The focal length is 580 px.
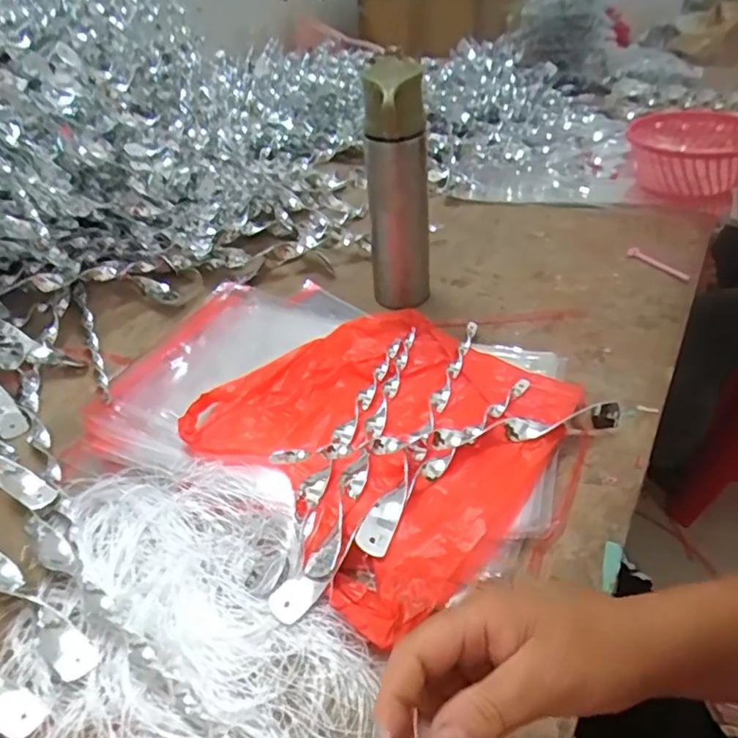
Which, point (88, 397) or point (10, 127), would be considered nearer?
point (88, 397)

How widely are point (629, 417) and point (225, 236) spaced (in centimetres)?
55.6

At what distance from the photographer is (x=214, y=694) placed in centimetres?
35.0

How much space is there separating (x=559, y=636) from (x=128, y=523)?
34.5cm

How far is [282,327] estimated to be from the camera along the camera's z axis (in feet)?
2.392

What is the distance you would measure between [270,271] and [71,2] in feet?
1.538

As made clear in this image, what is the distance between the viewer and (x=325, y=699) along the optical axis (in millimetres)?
349

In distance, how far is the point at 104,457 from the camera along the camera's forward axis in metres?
0.519

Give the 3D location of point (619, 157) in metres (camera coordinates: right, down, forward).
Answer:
(0.405, -0.343, 0.933)

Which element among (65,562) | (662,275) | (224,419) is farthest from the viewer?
(662,275)

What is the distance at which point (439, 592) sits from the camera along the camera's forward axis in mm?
389

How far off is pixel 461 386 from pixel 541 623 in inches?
12.07

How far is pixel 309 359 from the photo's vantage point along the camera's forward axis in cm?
59.0

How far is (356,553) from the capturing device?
41.7cm

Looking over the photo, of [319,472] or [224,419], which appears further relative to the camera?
[224,419]

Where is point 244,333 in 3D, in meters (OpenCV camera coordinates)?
(-0.162, -0.046, 0.753)

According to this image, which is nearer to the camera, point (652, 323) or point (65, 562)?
point (65, 562)

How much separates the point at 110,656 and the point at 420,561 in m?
0.216

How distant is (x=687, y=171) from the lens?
2.542ft

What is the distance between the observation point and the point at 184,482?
1.601 feet

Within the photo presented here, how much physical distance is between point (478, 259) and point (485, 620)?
1.880 feet

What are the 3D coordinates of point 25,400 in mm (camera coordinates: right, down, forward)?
(-351, 32, 591)

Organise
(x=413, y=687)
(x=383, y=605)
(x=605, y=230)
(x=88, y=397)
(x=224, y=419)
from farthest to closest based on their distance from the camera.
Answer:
(x=605, y=230), (x=88, y=397), (x=224, y=419), (x=383, y=605), (x=413, y=687)
